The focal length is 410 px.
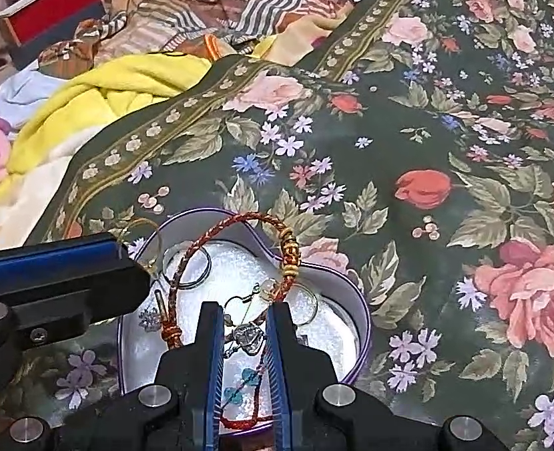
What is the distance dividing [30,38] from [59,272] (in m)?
1.04

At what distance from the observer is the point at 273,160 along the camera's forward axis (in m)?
0.24

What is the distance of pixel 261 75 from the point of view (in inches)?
11.72

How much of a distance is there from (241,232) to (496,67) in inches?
16.16

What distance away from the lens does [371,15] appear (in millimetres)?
449

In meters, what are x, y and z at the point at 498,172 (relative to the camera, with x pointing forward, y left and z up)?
(0.203, -0.123, 0.028)

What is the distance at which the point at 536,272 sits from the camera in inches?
6.50

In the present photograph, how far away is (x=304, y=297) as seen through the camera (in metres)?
0.16

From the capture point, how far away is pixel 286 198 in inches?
8.81

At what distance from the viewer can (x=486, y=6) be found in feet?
1.43

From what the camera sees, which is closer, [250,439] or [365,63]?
[250,439]

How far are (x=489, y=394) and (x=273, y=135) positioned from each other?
0.19 m

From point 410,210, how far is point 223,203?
9.8 centimetres

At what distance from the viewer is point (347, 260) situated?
19.4 cm

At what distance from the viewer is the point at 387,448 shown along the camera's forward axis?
0.07 metres

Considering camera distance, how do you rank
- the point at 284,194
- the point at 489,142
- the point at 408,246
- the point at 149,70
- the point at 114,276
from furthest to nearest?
1. the point at 149,70
2. the point at 489,142
3. the point at 284,194
4. the point at 408,246
5. the point at 114,276

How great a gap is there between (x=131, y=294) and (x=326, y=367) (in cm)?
6.2

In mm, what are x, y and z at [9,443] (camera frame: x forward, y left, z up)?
(57, 49, -41)

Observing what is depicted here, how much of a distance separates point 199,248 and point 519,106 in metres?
0.36

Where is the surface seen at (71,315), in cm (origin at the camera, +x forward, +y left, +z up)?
(9.6, 5.3, -2.4)

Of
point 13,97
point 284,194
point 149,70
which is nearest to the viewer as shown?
point 284,194

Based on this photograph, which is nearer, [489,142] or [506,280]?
[506,280]

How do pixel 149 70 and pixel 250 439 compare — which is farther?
pixel 149 70
